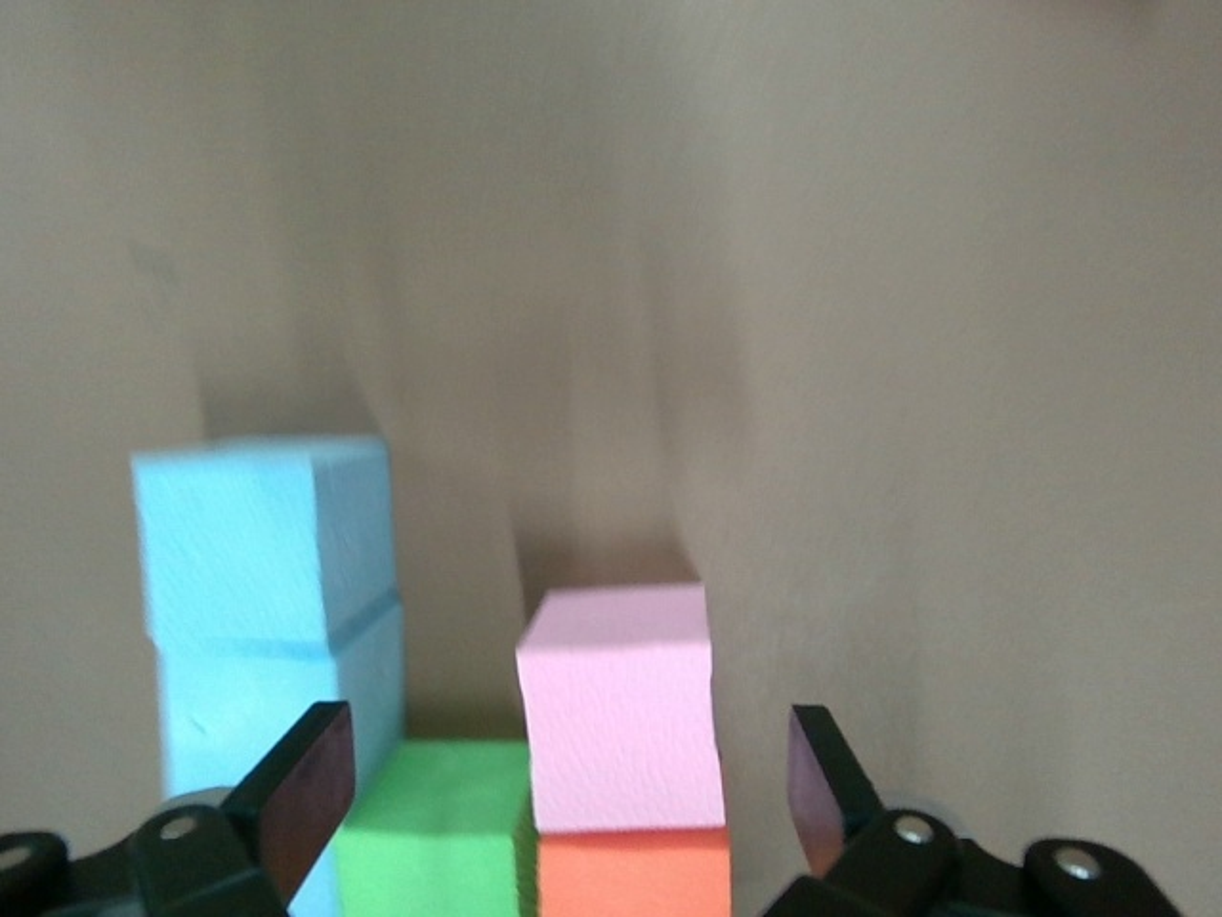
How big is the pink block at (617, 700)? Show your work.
Physical size ~ 8.3 cm
Edges: (608, 588), (628, 830)
Apparent size = sqrt((628 - 608)**2 + (830 - 588)**2) = 243 px
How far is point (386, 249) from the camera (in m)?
0.272
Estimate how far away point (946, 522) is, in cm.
26.8
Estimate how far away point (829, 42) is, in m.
0.251
